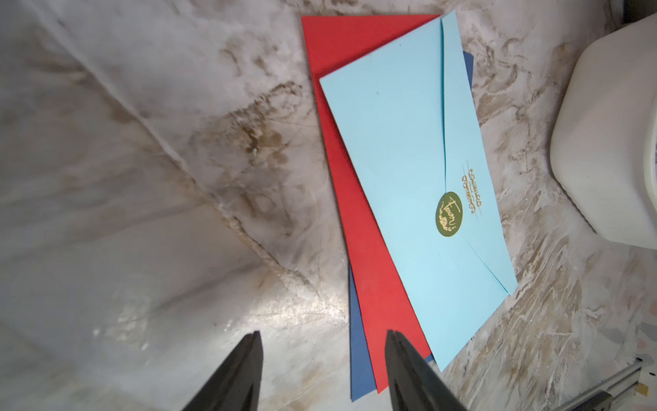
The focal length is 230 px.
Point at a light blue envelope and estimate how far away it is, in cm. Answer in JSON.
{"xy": [398, 96], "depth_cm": 14.7}
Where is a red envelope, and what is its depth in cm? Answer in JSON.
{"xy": [340, 37], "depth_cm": 12.5}
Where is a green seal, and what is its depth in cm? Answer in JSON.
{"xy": [450, 209], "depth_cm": 17.8}
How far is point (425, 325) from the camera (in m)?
0.18
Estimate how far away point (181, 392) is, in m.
0.11
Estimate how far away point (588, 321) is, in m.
0.33
